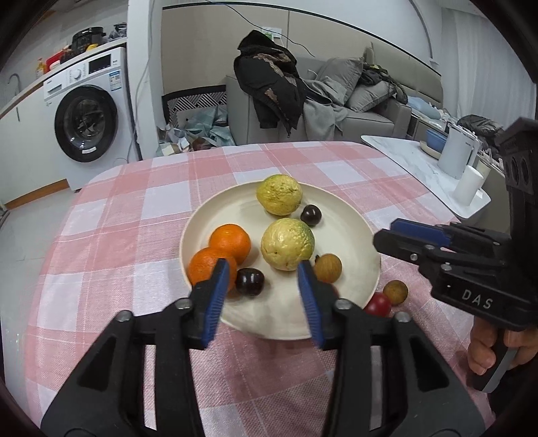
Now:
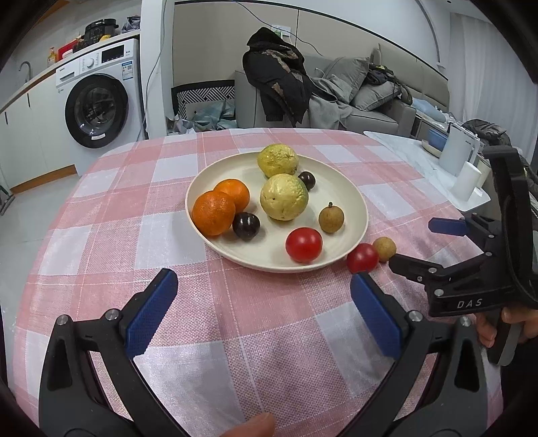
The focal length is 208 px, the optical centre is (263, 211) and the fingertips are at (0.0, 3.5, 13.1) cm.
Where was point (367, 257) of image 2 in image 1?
[380, 306]
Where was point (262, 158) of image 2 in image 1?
[262, 193]
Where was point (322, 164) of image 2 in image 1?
[328, 194]
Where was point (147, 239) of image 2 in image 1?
[143, 295]
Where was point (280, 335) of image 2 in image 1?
[292, 395]
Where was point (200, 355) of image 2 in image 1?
[215, 418]
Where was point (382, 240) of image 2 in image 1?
[393, 285]
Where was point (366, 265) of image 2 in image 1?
[378, 314]
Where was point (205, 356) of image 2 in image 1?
[219, 418]
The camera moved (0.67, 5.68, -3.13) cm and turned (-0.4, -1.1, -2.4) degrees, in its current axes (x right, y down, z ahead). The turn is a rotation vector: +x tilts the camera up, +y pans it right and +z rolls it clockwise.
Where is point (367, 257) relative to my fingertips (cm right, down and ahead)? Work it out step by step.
In image 1: (380, 306)
Lens distortion: too large to triangulate
Estimated depth ≈ 20.6 cm
Right of the camera ≈ 11.6 cm
Down from the camera ≈ 5.1 cm
From the fingertips = (right, down, depth) - fingertips = (11.6, 5.1, 20.6) - (0.0, 3.5, 13.1) = (11.6, 1.6, 7.5) cm
Between the fingers? no
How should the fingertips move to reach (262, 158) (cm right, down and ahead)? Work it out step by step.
In image 1: (262, 193)
Lens distortion: small
Without the rotation = (262, 193) rotated by (0.4, 1.1, 2.4) degrees = (267, 192)
Shift in y = 192 - 158 = 34 px
Pixels from centre = 192 - 211 = -19 px
Depth = (focal length · move down - pixels from centre · move ahead) / shift = (208 · 5.68 - (-19) · (-3.13)) / 34 = (1181.44 - 59.47) / 34 = 1121.97 / 34 = 33.0 cm
Right of the camera ≈ -0.2 cm
Down from the camera ≈ -8.6 cm
From the fingertips = (right, down, depth) - fingertips = (-0.2, -8.6, 33.0) - (0.0, 3.5, 13.1) = (-0.2, -12.1, 19.9) cm
Between the fingers? no
